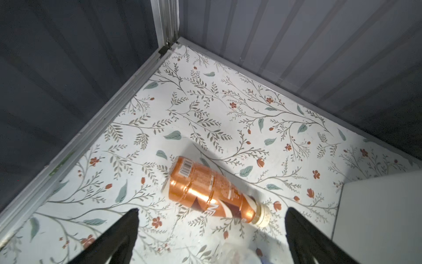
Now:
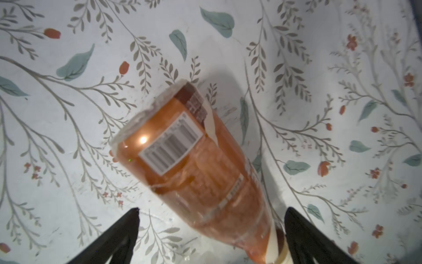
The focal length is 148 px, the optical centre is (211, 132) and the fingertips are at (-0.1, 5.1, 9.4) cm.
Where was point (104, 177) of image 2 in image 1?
[155, 240]
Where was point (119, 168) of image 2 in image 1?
[160, 229]
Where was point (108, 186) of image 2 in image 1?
[158, 244]
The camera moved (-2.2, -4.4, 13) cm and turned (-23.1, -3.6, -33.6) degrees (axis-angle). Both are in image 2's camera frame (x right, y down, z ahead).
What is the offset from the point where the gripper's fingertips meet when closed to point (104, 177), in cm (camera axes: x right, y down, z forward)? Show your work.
Same point in image 1: (155, 240)
Lens distortion: small, but non-square pixels can throw off triangulation
Depth by eye ≈ 11.9 cm
Right of the camera ≈ -8.6 cm
Down from the camera ≈ 3.4 cm
From the fingertips = (right, down, depth) - fingertips = (-8.6, 3.4, 11.9) - (-0.1, 5.1, 9.4) = (-8.5, -1.7, 2.5) cm
Between the fingers? no
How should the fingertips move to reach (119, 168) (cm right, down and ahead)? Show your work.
Same point in image 1: (160, 229)
Lens distortion: small, but non-square pixels can throw off triangulation
Depth by eye ≈ 12.1 cm
Right of the camera ≈ -7.5 cm
Down from the camera ≈ 2.7 cm
From the fingertips = (right, down, depth) - fingertips = (-7.5, 2.7, 12.1) - (-0.1, 5.1, 9.4) = (-7.4, -2.4, 2.7) cm
Between the fingers? no
